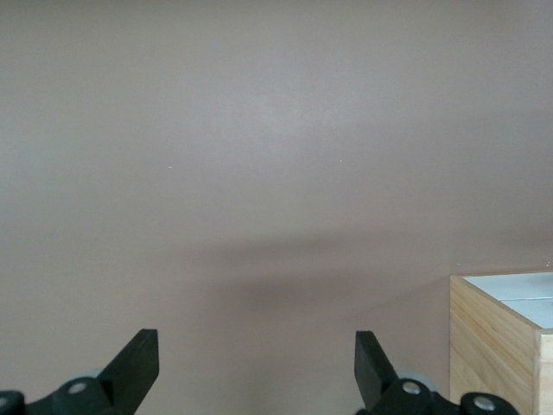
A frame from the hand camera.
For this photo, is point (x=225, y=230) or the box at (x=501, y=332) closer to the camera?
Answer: box at (x=501, y=332)
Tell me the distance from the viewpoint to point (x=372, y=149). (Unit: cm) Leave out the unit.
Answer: 53.6
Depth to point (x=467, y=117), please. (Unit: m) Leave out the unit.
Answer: 0.534
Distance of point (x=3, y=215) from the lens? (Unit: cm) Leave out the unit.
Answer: 55.0
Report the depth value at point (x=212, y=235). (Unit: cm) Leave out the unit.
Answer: 55.3
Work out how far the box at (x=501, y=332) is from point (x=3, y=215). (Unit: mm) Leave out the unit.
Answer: 770
